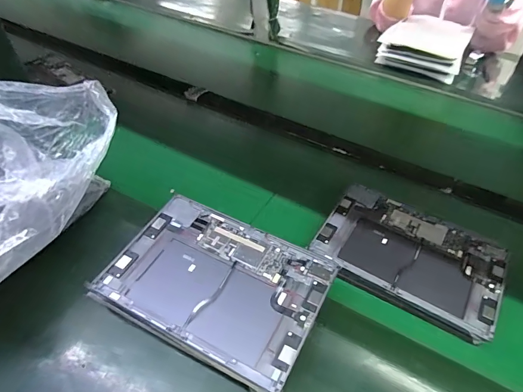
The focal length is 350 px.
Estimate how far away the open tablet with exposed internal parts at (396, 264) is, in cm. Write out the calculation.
Opposite edges: (324, 221), (500, 308)
Real span ≈ 28.5 cm
Apparent span = sqrt((500 - 324)^2 + (308 - 221)^2) = 196 px
Depth = focal length * real span / apparent span = 350 * 28.5 / 196 = 50.9 cm
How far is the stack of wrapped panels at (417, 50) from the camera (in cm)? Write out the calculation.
Opposite edges: (379, 37), (461, 62)
Real span ≈ 24.0 cm
Apparent span = sqrt((461 - 379)^2 + (62 - 37)^2) = 86 px
Depth = focal length * real span / apparent span = 350 * 24.0 / 86 = 97.7 cm
